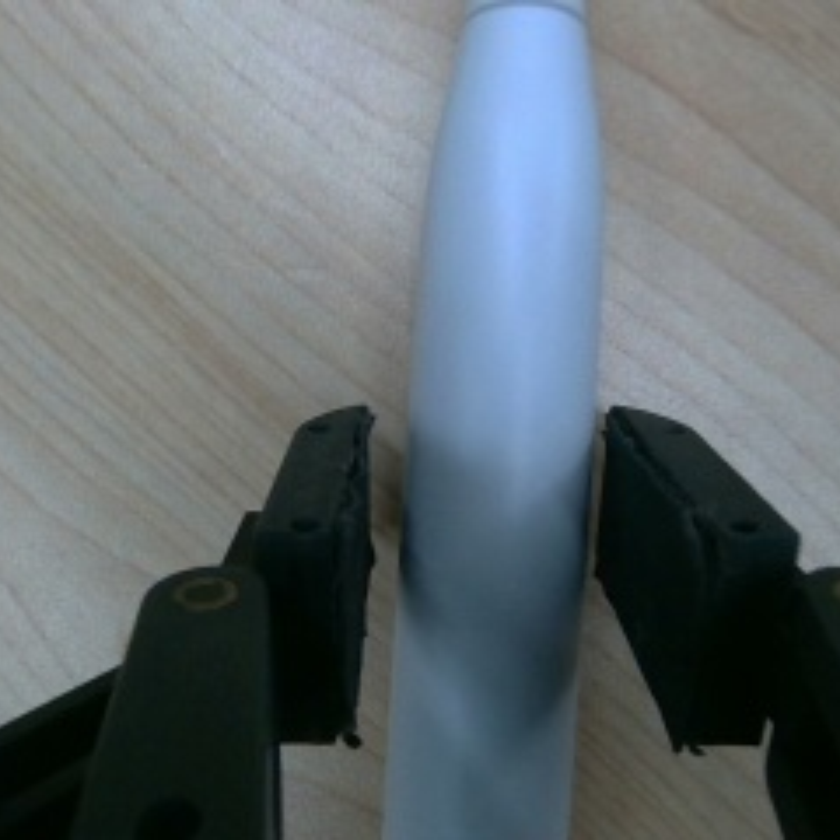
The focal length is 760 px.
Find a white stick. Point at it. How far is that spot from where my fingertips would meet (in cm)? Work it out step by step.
Where the fingertips would meet: at (482, 463), depth ~ 11.2 cm
White stick: at (502, 393), depth ~ 8.0 cm
Forward = object depth - fingertip depth = 8.0 - 11.2 = -3.2 cm
Right of the fingertips ~ 0.0 cm
Down from the fingertips ~ -0.9 cm
Distance = sqrt(forward**2 + right**2 + down**2) = sqrt((-3.2)**2 + 0.0**2 + (-0.9)**2) = 3.3 cm
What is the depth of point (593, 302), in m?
0.084
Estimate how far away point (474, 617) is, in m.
0.081
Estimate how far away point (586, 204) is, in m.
0.082
